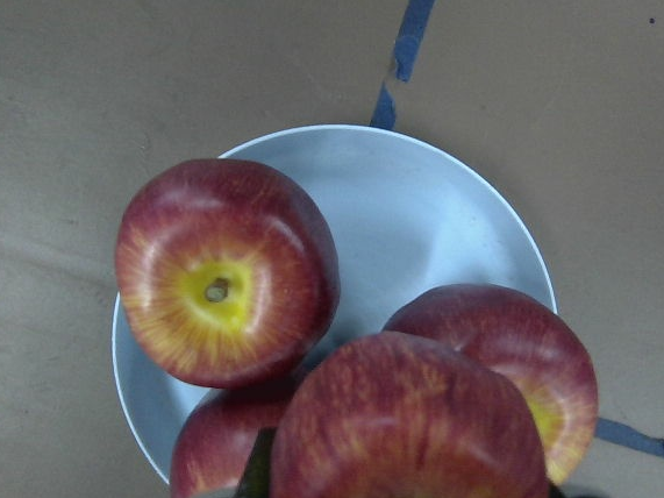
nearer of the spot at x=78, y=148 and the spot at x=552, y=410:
the spot at x=552, y=410
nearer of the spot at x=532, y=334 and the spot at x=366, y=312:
the spot at x=532, y=334
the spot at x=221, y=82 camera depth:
0.23 meters
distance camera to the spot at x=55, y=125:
0.24 meters
